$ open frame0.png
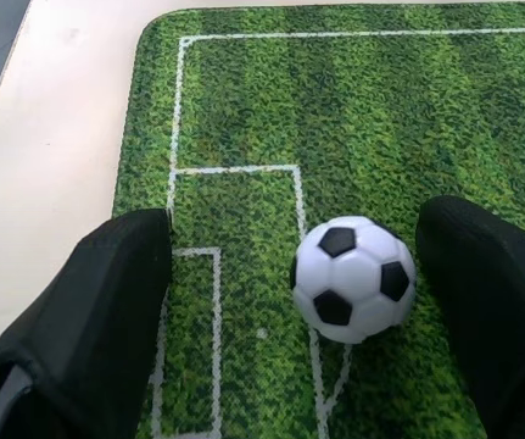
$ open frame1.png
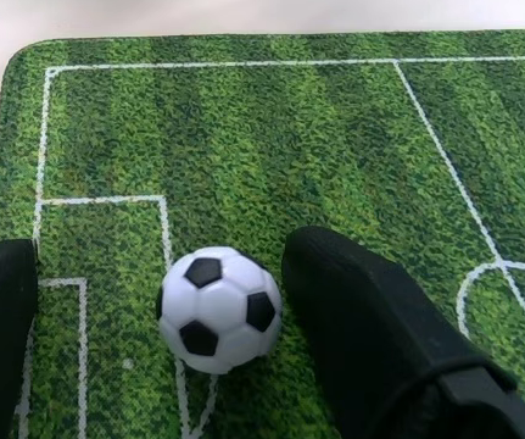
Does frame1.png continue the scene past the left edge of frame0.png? No
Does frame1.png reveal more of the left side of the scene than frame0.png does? No
